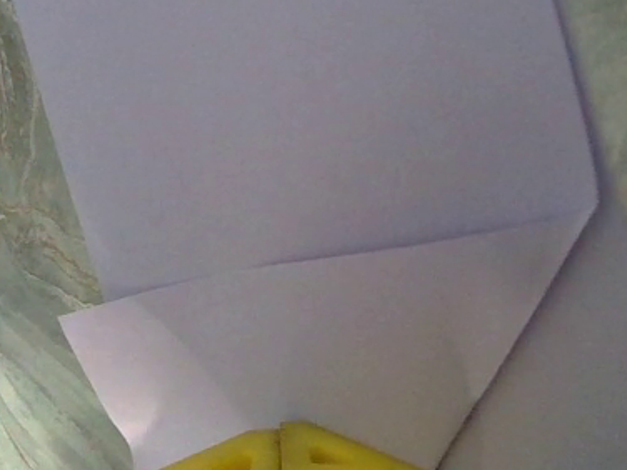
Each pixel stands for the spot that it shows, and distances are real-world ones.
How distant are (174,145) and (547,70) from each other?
0.195 feet

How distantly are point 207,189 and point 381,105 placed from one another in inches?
1.40

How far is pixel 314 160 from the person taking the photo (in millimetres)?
78

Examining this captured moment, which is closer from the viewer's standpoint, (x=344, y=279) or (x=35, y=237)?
(x=344, y=279)

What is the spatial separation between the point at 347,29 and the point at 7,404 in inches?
7.31

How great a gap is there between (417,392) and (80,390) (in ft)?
0.34

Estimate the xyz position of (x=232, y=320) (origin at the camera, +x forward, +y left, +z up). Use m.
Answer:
(0.099, 0.012, -0.013)

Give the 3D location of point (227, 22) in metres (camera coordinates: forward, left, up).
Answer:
(0.083, 0.011, 0.028)

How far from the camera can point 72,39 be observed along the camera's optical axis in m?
0.11

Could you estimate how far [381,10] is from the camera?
66 millimetres

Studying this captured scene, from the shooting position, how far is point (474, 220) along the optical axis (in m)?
0.07

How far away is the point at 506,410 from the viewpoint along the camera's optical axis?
68 mm

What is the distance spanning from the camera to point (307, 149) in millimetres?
79

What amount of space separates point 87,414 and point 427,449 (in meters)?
0.10

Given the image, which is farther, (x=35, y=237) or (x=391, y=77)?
(x=35, y=237)

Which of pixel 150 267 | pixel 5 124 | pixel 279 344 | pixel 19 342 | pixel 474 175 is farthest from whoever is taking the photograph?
pixel 19 342

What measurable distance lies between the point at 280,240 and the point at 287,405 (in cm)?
2.5

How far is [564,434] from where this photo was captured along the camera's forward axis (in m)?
0.06

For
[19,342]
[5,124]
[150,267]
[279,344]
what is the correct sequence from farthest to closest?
[19,342] > [5,124] > [150,267] > [279,344]

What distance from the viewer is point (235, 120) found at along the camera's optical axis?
8.7 cm

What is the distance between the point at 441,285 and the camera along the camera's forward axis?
2.74 inches

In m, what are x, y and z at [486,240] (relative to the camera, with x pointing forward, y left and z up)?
(0.064, -0.017, -0.001)

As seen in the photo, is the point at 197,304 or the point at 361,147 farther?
the point at 197,304
